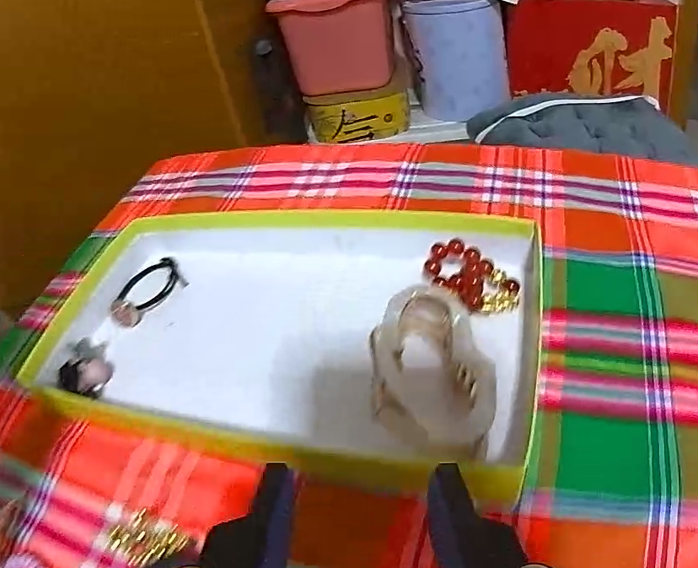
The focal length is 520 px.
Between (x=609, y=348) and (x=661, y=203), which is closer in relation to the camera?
(x=609, y=348)

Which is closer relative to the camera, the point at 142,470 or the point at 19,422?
the point at 142,470

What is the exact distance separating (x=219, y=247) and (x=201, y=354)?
0.091 m

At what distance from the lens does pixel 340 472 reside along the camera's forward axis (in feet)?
0.680

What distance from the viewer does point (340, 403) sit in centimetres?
24.7

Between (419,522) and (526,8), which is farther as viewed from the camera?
(526,8)

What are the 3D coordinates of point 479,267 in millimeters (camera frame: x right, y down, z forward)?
(69, -9, 272)

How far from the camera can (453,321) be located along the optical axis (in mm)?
229

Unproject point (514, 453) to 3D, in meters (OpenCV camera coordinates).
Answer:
(0.067, 0.067, 0.192)

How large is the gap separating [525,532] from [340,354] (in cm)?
13.0

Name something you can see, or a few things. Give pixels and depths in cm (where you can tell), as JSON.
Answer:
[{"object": "red bead bracelet", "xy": [469, 278]}, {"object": "dark hair clip", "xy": [82, 368], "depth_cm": 28.0}, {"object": "red carton", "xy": [592, 46], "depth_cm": 94.0}, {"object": "charm", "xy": [147, 289], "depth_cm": 34.4}]

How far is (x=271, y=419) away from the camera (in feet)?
0.812

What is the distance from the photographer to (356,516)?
0.670 feet

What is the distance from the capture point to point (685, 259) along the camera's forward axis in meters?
0.273

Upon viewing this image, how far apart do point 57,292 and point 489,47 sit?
34.67 inches

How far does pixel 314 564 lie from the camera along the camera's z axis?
191 mm

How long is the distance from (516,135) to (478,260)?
0.640 m

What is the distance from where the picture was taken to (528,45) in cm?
95.2
